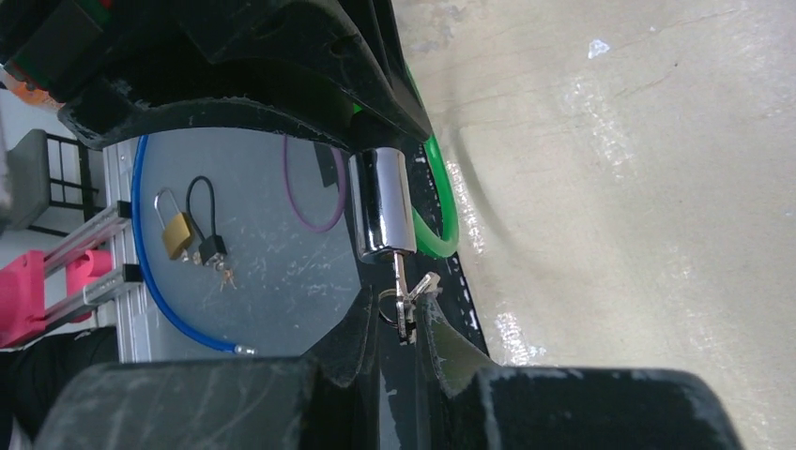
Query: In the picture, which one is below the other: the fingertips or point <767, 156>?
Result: the fingertips
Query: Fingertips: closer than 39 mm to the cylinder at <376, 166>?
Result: no
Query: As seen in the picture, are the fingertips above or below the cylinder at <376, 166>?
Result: below
